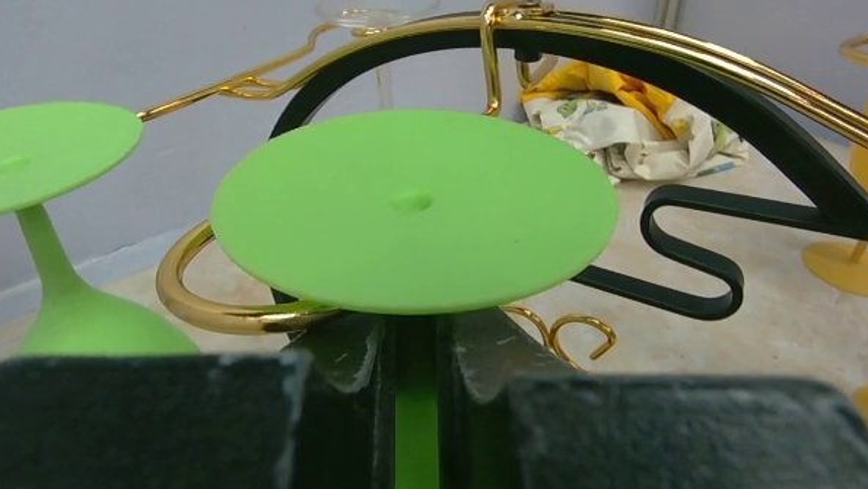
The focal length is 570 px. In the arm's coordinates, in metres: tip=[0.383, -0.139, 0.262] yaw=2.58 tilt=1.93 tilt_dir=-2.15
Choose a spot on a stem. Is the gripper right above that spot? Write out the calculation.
Stem: at (62, 280)
Where the gripper would land: (420, 256)
Gap right in the image ≈ -0.119 m
Gap up in the image ≈ 0.023 m, ignoring height (the point only appears below the landing spot because of the viewpoint)
Image right, in the arm's axes = (cos(yaw), sin(yaw)) = (cos(2.58), sin(2.58)) = (-0.846, 0.533)
Image up, in the arm's axes = (-sin(yaw), cos(yaw)) = (-0.533, -0.846)
Move = gap right × image right + gap up × image up = -0.119 × (-0.846, 0.533) + 0.023 × (-0.533, -0.846) = (0.088, -0.083) m
Target = tip + move = (0.383, -0.139) + (0.088, -0.083) = (0.471, -0.222) m
Distance to move = √(0.088² + (-0.083)²) = 0.121 m
Lined up (within 0.02 m)? 0.121 ≥ 0.02, so no
